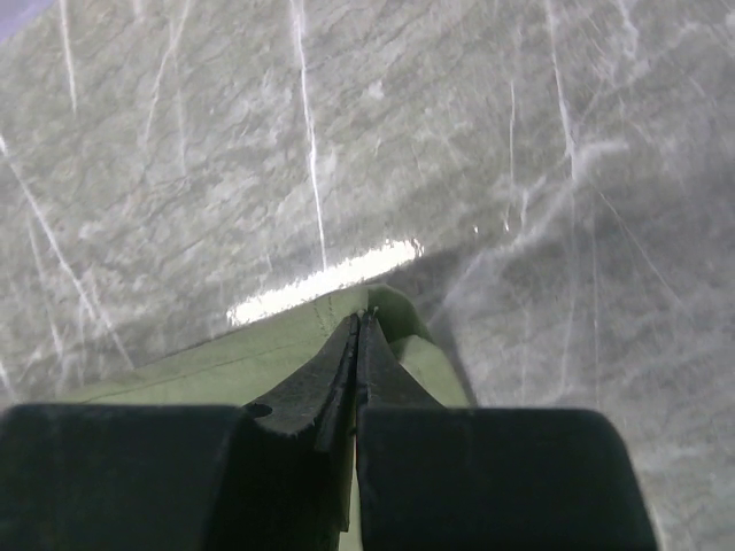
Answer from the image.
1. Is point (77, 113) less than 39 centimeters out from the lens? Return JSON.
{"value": true}
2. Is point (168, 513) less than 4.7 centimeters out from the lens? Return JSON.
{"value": true}
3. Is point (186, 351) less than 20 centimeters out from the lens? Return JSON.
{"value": false}
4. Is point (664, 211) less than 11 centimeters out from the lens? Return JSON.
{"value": false}
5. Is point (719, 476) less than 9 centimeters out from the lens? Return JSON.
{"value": false}
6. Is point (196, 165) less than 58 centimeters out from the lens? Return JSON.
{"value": true}
